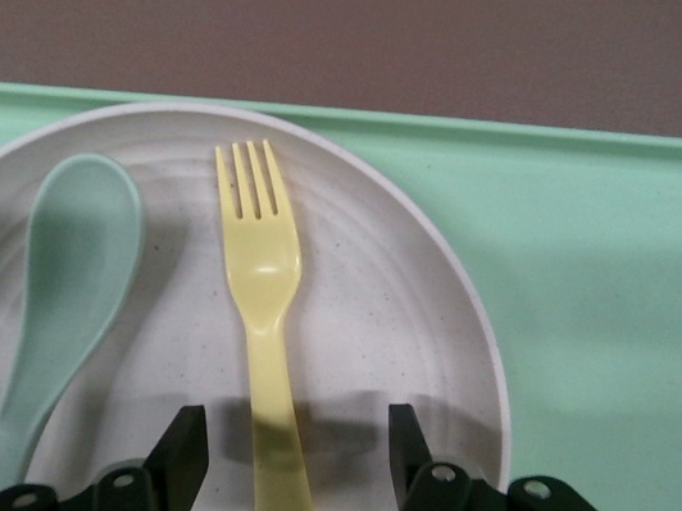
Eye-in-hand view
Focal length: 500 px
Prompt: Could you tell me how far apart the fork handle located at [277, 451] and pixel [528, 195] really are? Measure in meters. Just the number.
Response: 0.122

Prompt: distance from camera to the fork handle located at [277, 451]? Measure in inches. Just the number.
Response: 6.2

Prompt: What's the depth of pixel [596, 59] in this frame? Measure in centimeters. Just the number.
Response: 17.8

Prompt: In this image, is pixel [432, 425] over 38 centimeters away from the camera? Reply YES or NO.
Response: NO

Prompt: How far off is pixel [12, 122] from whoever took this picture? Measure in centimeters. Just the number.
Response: 17.0

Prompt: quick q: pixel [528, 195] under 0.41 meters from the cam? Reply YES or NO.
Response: YES

